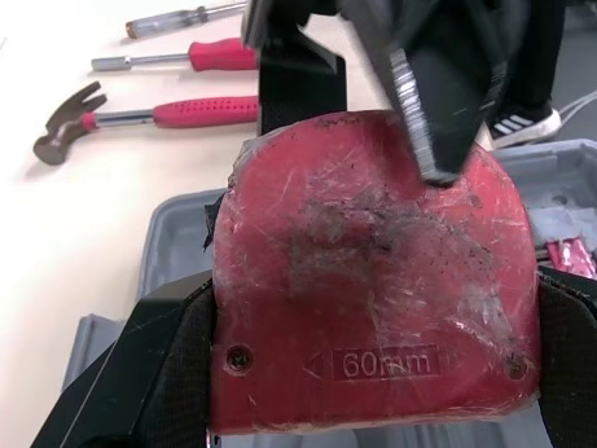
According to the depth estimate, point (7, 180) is 357 millimeters from the camera.
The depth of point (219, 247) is 90 millimeters.
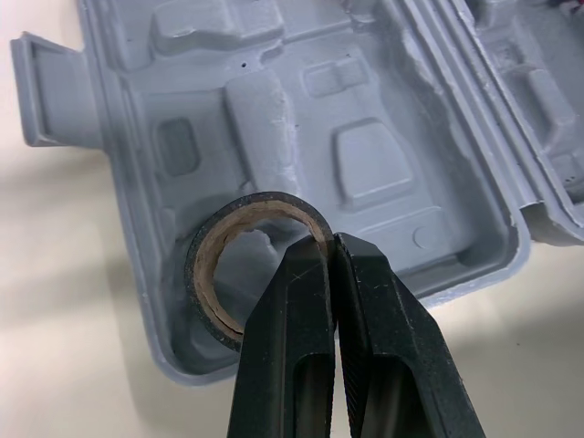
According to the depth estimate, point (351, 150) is 132 millimeters from the camera.
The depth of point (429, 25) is 136 millimeters.
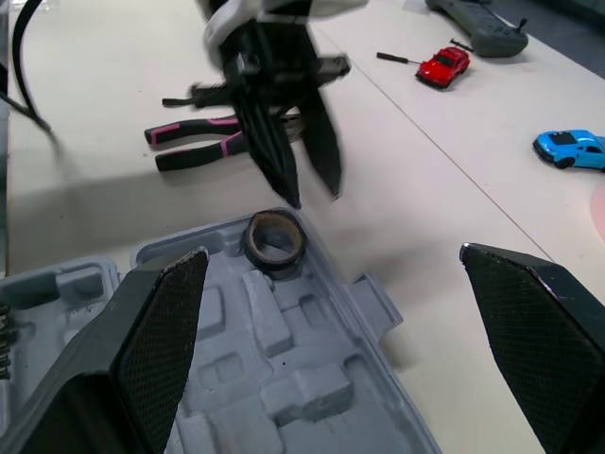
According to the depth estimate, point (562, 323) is 63 millimeters from the camera.
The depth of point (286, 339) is 225 millimeters.
